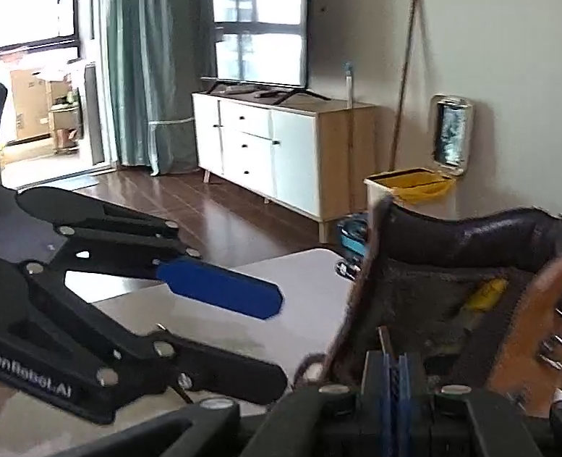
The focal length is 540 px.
Operator: How far back from the lens is pixel (105, 97)? Roughly is fine.
Robot: approx. 3.8 metres
Operator: How long would a straight line from pixel (290, 276) to pixel (134, 132) be? Roughly is fine.
Robot: approx. 3.5 metres
Operator: Find the difference in distance from the camera, pixel (159, 172) versus pixel (444, 55). Roughly is fine.
Robot: approx. 1.8 metres
Operator: Estimate the true distance between pixel (474, 12) and pixel (105, 97). Roughly is fine.
Robot: approx. 2.9 metres
Operator: What's the range from the camera to pixel (290, 276)? Roughly is fine.
Robot: approx. 0.6 metres
